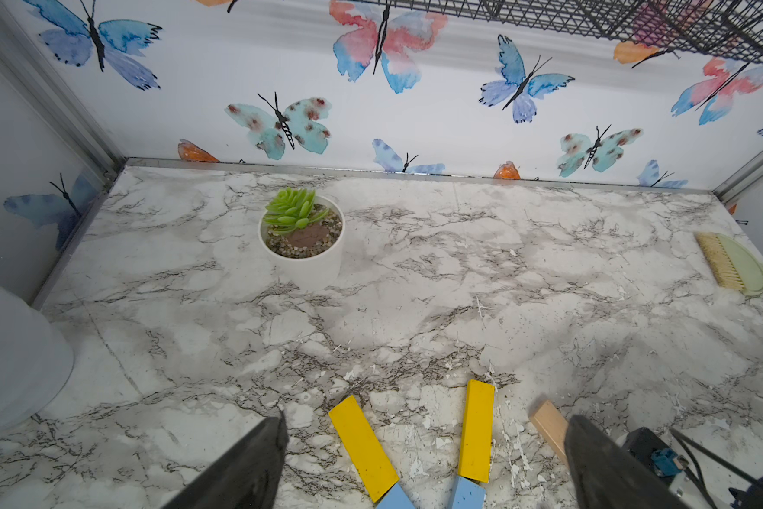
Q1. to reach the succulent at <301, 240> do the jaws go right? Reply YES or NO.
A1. NO

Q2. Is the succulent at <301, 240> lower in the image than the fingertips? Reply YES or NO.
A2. NO.

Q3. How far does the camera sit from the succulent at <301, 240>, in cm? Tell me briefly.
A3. Somewhere near 31.9 centimetres.

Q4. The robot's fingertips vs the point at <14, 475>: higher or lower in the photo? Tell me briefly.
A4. In the photo, the robot's fingertips appear higher than the point at <14, 475>.

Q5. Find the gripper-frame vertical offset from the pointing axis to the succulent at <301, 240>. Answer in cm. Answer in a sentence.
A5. The gripper should go 3.6 centimetres down.

